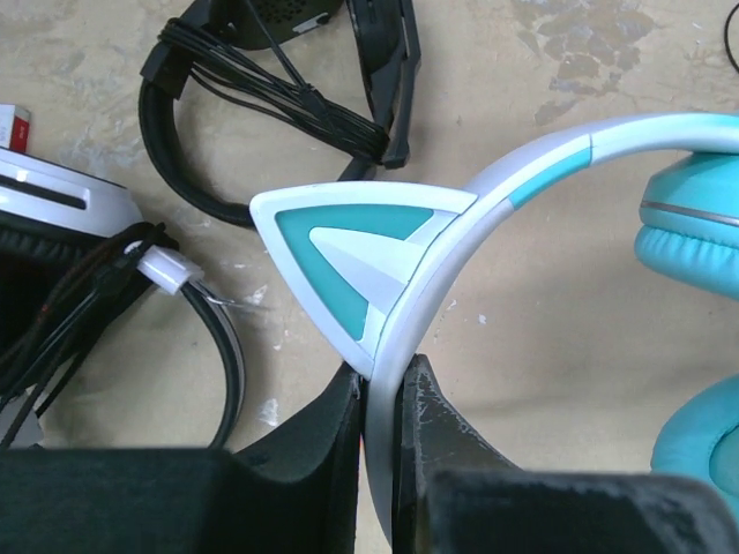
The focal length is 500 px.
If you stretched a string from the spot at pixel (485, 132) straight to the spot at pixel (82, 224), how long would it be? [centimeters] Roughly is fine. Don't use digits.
Twenty-five centimetres.
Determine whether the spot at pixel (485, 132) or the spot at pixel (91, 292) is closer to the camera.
The spot at pixel (91, 292).
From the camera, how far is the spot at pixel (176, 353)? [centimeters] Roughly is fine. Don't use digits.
Thirty-four centimetres.
